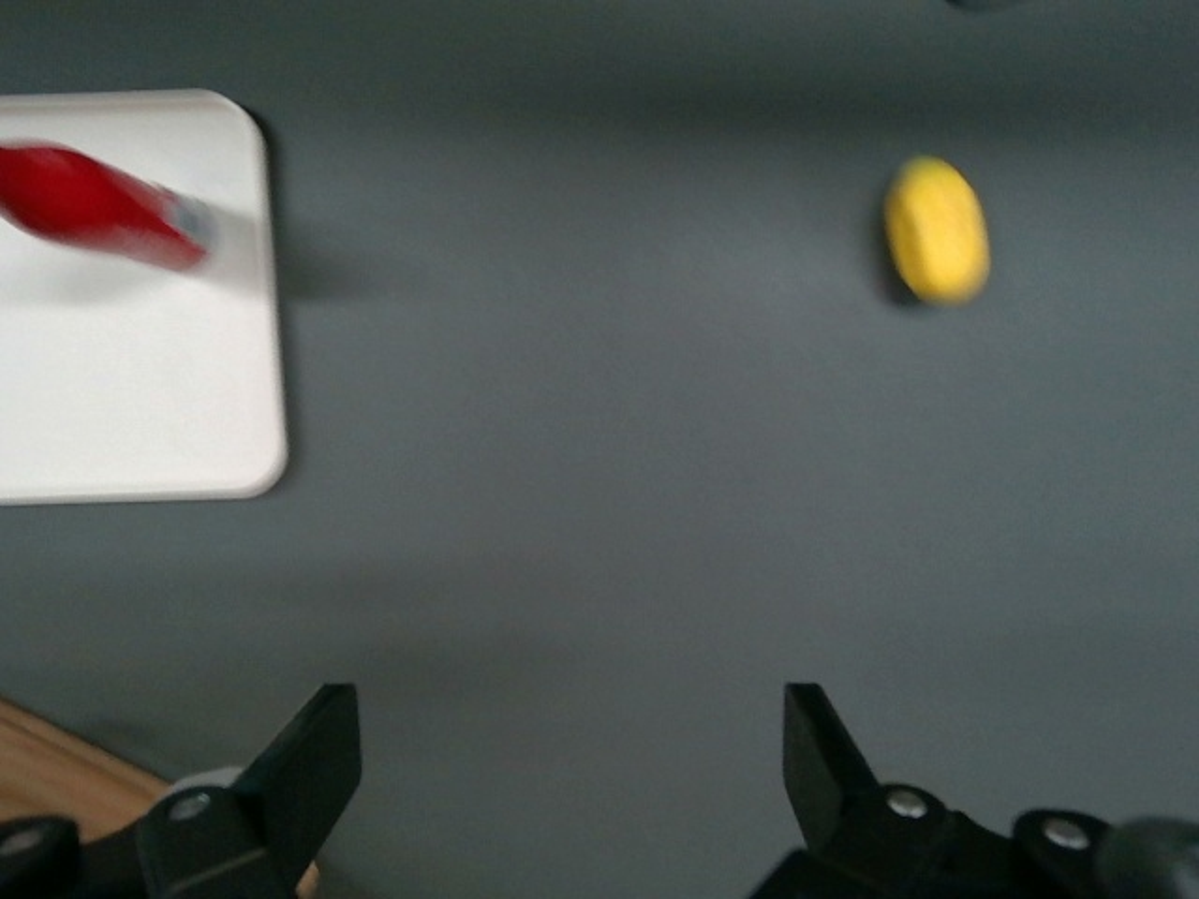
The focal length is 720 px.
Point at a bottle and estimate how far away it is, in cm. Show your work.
Pixel: (60, 195)
Opposite edges: (88, 248), (114, 170)
Apparent size = sqrt((114 - 88)^2 + (248 - 170)^2) = 82 px
Actual size ≈ 4.5 cm
Distance = focal length * actual size / apparent size = 720 * 4.5 / 82 = 39.5 cm
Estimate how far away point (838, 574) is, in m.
0.513
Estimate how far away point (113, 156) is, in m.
0.475
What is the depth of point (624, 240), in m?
0.488
